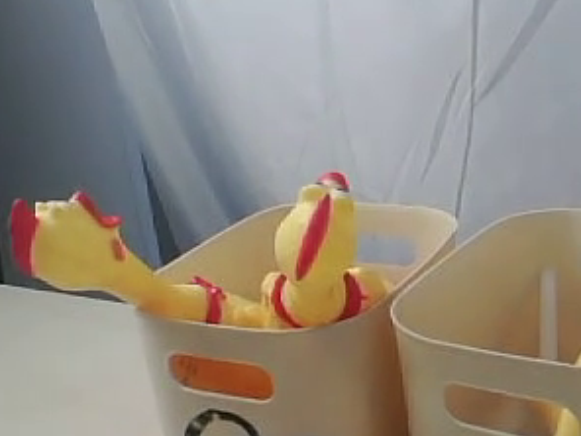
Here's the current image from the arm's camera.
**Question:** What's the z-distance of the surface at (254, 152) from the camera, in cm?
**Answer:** 110.0 centimeters

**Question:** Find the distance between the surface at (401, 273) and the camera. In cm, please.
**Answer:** 81.5 centimeters

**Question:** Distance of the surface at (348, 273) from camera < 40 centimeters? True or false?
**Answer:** false

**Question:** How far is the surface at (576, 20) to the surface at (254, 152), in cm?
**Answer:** 40.7 centimeters

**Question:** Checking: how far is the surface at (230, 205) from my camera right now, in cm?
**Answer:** 121.1 centimeters

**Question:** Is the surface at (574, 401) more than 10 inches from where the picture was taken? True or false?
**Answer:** true

